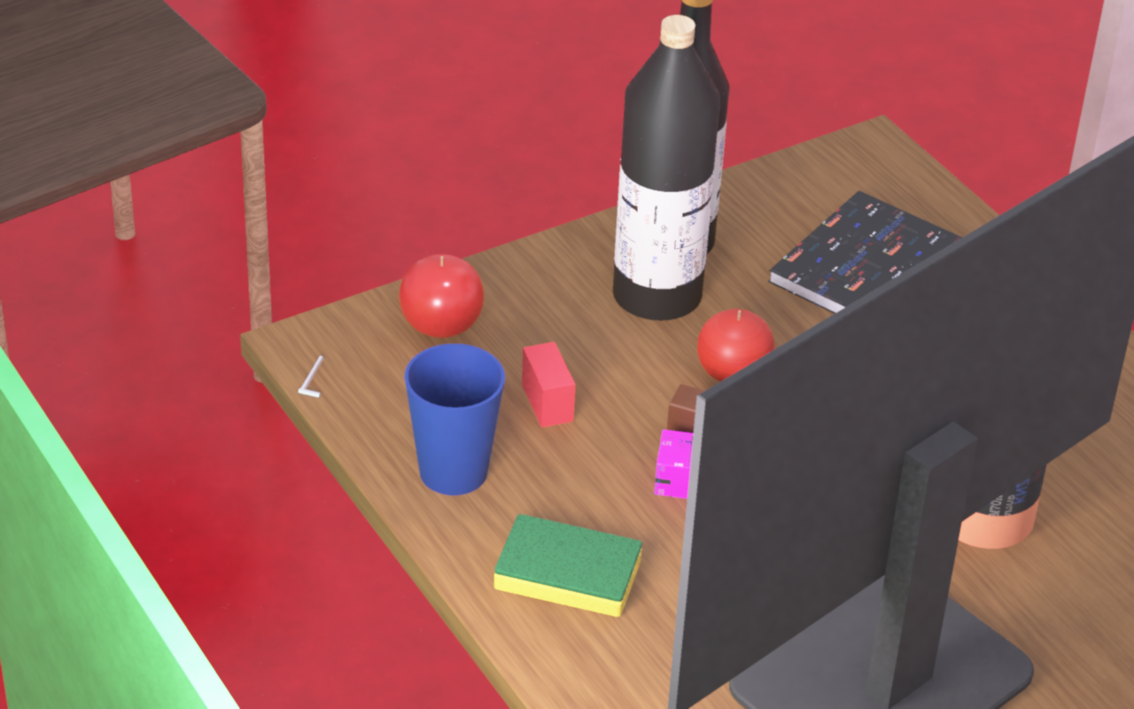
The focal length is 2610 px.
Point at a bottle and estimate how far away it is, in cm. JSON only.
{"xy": [666, 179], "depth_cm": 240.6}
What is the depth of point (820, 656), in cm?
217.9
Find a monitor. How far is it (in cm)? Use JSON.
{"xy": [899, 462], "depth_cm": 197.9}
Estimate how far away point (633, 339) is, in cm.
249.4
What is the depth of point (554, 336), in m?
2.494
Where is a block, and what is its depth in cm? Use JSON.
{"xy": [547, 384], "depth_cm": 237.0}
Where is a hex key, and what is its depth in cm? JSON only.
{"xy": [309, 379], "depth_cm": 242.7}
